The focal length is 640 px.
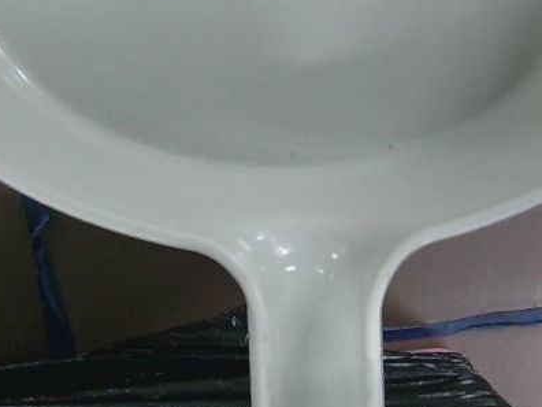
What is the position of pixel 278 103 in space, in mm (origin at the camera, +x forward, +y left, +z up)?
(206, -2, 32)

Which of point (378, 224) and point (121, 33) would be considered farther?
point (121, 33)

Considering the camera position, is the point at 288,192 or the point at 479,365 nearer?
the point at 288,192

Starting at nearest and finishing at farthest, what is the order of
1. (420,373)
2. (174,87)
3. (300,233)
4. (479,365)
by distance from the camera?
(300,233)
(174,87)
(420,373)
(479,365)

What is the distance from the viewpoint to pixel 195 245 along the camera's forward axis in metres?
0.153

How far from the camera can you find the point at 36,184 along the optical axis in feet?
0.498

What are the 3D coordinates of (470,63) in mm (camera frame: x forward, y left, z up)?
(204, -63, 44)

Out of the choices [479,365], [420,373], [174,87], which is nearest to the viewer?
[174,87]

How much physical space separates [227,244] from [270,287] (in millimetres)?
14

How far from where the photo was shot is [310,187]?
18.8 cm

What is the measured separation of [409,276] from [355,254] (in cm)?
11.4

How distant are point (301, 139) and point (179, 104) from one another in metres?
0.040

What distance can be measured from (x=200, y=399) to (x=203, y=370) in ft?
0.063

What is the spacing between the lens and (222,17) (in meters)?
0.204

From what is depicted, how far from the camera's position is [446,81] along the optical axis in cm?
20.5

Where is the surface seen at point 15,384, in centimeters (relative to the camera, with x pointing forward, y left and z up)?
(23.1, 9.4, -6.7)

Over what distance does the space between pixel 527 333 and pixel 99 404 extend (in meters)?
0.183

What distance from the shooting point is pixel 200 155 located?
0.202 m

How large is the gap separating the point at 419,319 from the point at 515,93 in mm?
108

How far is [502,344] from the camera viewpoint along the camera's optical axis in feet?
0.907

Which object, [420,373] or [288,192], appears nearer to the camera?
[288,192]

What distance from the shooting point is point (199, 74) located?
0.671 ft

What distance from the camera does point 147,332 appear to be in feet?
0.832
